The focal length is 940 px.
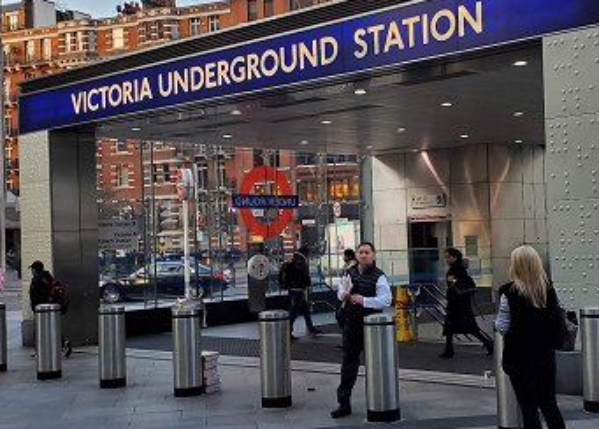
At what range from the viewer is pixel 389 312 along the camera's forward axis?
10178 mm

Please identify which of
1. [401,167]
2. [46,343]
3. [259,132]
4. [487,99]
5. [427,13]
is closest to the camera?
[427,13]

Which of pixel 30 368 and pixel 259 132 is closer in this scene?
pixel 30 368

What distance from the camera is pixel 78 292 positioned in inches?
722

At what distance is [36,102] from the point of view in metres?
19.1

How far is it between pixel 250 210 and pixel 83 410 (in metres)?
10.4

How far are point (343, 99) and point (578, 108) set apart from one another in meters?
6.42

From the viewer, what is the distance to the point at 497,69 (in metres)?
13.5

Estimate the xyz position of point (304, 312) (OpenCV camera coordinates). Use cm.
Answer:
(11, 190, 1853)

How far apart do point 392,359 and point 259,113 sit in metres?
8.65

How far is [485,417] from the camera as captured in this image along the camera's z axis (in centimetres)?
960

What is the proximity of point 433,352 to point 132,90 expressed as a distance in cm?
686

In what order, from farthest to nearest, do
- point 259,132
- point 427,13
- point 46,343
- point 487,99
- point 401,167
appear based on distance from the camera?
1. point 401,167
2. point 259,132
3. point 487,99
4. point 46,343
5. point 427,13

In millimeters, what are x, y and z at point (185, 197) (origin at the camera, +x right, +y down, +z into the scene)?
(-2211, -330, 18748)

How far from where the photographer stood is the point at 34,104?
62.7ft

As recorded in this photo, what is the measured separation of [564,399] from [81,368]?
26.5ft

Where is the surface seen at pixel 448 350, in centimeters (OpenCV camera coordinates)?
(233, 213, 1464)

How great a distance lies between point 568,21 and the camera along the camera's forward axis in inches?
404

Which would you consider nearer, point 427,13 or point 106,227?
point 427,13

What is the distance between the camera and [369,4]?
12.5 metres

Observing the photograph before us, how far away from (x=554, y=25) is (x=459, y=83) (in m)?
4.92

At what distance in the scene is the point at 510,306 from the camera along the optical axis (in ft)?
22.9

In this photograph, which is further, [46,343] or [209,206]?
[209,206]
